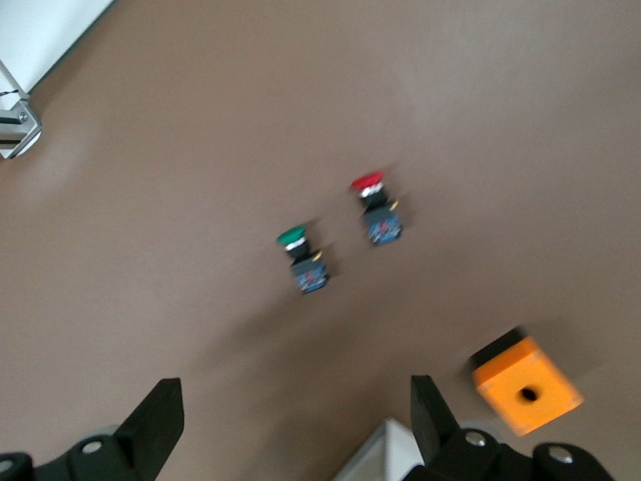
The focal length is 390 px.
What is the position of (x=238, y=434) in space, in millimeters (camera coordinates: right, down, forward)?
(-128, 292, 586)

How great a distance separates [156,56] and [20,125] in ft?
0.71

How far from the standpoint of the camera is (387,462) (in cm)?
44.8

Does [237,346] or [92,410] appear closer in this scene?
[237,346]

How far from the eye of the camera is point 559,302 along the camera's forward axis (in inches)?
17.78

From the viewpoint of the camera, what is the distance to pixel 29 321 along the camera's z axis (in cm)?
60.8

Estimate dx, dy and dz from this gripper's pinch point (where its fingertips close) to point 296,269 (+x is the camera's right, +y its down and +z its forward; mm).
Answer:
(-21, -27, 311)

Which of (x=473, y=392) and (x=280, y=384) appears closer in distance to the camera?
(x=473, y=392)

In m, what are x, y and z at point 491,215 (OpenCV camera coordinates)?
(0.193, -0.030, 0.443)

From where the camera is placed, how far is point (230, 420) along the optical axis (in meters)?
0.58

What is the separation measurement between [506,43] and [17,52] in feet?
1.95

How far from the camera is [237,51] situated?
0.45m

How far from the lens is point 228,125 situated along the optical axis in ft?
1.56

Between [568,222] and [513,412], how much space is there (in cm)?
22.0

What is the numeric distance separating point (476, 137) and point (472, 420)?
36.1 cm

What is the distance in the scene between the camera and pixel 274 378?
1.807ft

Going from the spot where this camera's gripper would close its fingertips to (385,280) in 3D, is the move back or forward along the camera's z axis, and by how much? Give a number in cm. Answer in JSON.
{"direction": "forward", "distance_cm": 32.3}

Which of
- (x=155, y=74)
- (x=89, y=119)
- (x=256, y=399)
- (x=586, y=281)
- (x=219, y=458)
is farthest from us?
(x=219, y=458)

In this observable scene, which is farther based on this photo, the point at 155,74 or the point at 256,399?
the point at 256,399

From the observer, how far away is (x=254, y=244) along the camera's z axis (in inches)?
19.98

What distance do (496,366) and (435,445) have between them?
365 mm

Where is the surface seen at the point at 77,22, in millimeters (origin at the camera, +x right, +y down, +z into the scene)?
(-305, -273, 477)

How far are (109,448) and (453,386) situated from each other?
47.8 cm

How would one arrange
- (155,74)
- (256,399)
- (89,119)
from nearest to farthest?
(155,74) < (89,119) < (256,399)

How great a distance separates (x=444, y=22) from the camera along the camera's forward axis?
1.327ft

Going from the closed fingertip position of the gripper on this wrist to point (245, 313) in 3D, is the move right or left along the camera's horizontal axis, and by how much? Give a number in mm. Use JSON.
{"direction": "left", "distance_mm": 95}

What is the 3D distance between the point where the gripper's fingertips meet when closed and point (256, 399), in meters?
0.44
